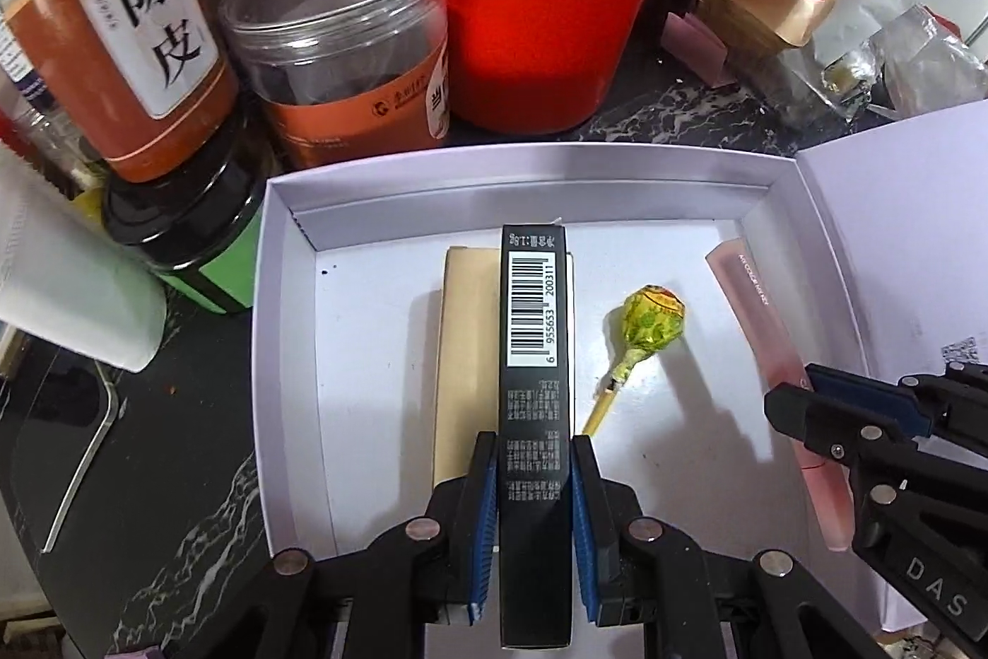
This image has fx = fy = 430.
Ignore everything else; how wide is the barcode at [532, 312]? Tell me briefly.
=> 1.2 cm, roughly.
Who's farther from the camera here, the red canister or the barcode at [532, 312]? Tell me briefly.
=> the red canister
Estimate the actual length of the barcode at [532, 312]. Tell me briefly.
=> About 2.9 cm, I think.
